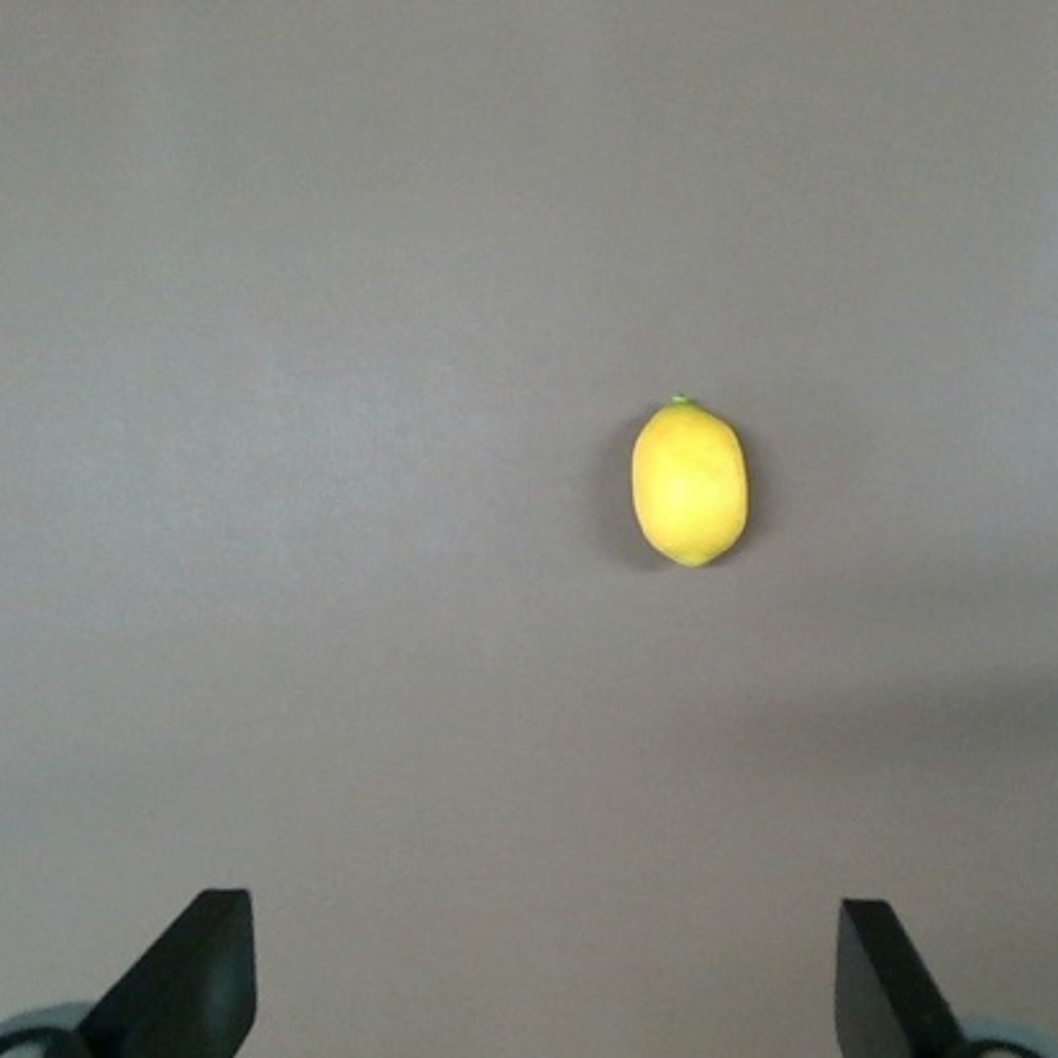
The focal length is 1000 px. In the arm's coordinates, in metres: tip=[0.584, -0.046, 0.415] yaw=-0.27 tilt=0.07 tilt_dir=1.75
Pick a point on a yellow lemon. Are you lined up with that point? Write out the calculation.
Yellow lemon: at (690, 485)
Spot straight below the gripper: (614, 658)
Gap right in the image ≈ 0.042 m
Gap up in the image ≈ 0.096 m
Image right, in the arm's axes = (cos(yaw), sin(yaw)) = (cos(-0.27), sin(-0.27)) = (0.964, -0.267)
Image up, in the arm's axes = (-sin(yaw), cos(yaw)) = (0.267, 0.964)
Move = gap right × image right + gap up × image up = 0.042 × (0.964, -0.267) + 0.096 × (0.267, 0.964) = (0.066, 0.081) m
Goal = tip + move = (0.584, -0.046) + (0.066, 0.081) = (0.650, 0.035) m
Length of the move = √(0.066² + 0.081²) = 0.104 m
Lined up (within 0.02 m)? 0.104 ≥ 0.02, so no
